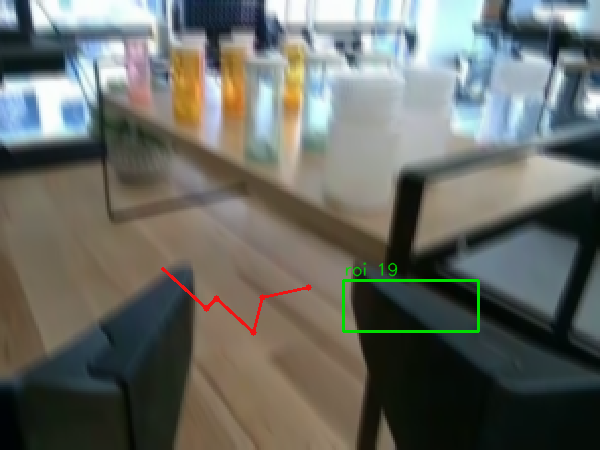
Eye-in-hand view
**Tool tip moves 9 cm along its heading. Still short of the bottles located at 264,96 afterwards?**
Yes.

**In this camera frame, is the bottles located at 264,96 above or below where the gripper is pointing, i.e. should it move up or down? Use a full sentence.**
Judging by the wrist camera, the tool tip reaches alignment with the bottles located at 264,96 by moving up.

